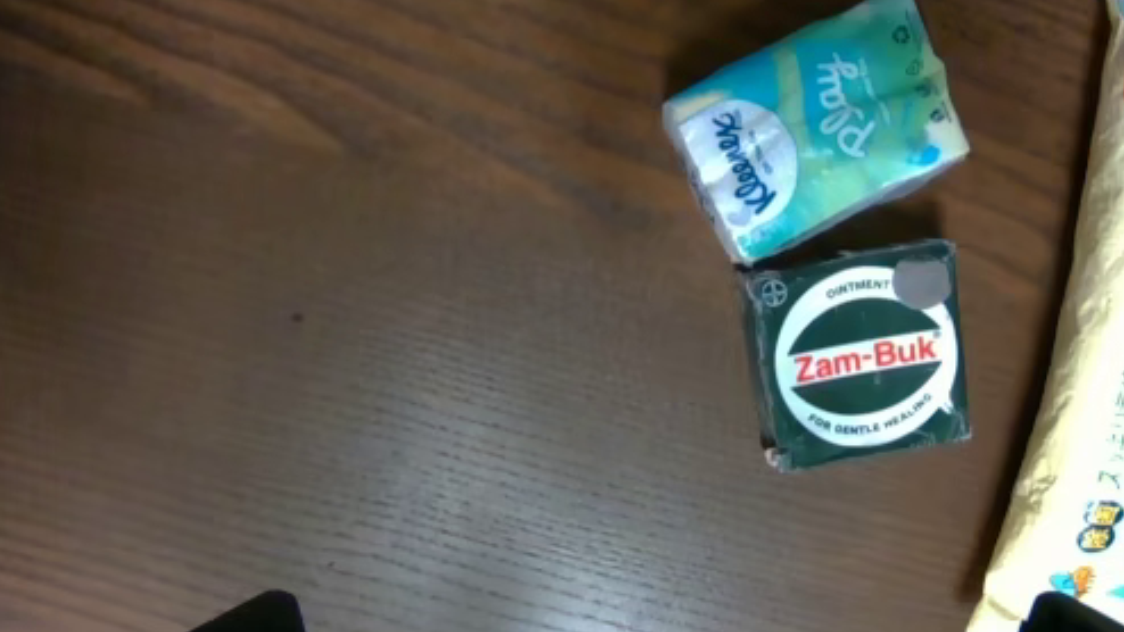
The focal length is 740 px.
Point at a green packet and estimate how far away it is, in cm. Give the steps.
Position in the image: (815, 128)
Edges: (692, 185), (943, 70)
Span in the image = sqrt((943 - 692)**2 + (185 - 70)**2) = 276 px
Actual span ~ 7.6 cm
Distance from the camera = focal length * actual span / span in the image = 740 * 7.6 / 276 = 20.4 cm
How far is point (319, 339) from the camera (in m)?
0.242
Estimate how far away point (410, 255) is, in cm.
23.8
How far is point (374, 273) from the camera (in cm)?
23.9
